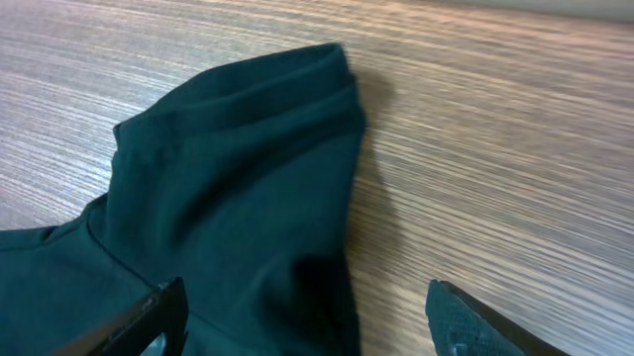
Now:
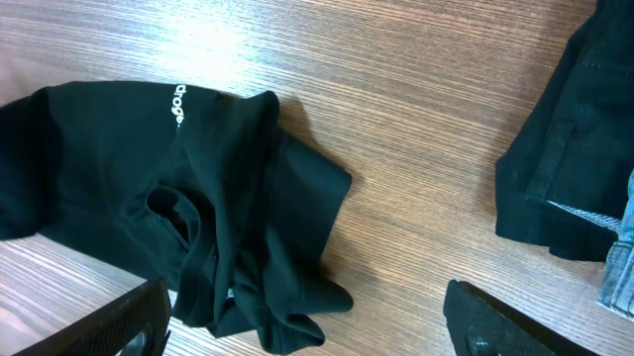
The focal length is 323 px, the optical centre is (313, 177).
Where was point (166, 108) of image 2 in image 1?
out of view
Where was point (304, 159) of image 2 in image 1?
out of view
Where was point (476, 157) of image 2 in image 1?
out of view
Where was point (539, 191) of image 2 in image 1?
out of view
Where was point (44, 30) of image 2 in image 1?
out of view
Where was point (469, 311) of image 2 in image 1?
on the gripper
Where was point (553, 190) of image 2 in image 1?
out of view
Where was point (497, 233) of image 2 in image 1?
out of view
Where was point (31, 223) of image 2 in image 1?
out of view
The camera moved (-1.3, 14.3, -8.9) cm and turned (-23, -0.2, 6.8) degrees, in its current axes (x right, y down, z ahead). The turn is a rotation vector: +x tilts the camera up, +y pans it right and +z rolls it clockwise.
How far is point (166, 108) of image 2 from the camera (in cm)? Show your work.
Match in image 1: out of view, so can't triangulate
Depth ≈ 29.4 cm
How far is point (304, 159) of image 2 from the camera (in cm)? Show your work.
Match in image 1: out of view, so can't triangulate
Depth ≈ 26.8 cm
